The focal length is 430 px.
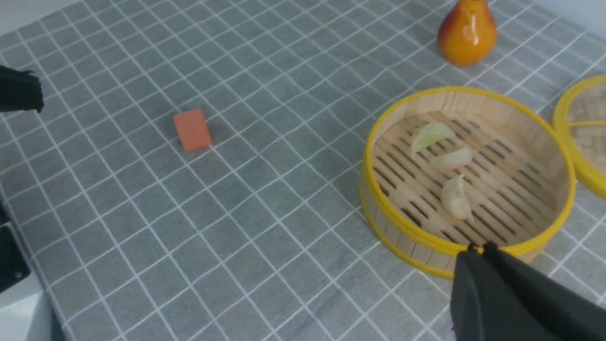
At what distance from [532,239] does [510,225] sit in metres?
0.049

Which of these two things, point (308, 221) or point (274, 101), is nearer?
point (308, 221)

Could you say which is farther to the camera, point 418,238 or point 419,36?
point 419,36

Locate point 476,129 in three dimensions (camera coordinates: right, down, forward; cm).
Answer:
(20.8, -6.3, 54.4)

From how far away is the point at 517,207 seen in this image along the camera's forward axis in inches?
18.69

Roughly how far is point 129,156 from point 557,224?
20.25 inches

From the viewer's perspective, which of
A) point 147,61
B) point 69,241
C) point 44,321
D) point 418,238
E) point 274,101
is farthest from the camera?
point 147,61

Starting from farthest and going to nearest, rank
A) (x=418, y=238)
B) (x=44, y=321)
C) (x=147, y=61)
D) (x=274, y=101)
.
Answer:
(x=147, y=61) > (x=274, y=101) > (x=44, y=321) > (x=418, y=238)

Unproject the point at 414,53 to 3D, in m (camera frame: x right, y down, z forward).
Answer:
(0.159, -0.195, 0.670)

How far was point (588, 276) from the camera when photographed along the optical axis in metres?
0.457

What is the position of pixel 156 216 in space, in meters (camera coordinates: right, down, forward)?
(-0.188, 0.046, 0.520)

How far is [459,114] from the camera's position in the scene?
21.69 inches

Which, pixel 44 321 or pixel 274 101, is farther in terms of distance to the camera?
pixel 274 101

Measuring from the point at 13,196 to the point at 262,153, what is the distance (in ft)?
1.041

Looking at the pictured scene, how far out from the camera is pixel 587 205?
507 millimetres

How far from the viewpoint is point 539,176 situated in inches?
19.55

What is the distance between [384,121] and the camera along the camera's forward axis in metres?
0.513

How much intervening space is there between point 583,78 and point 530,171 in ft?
0.753

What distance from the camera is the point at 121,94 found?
65.0 cm

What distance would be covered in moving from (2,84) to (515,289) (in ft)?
1.195

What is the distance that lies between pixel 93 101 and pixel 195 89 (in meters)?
0.151

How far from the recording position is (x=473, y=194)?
1.592 ft

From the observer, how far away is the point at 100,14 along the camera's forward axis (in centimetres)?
77.2
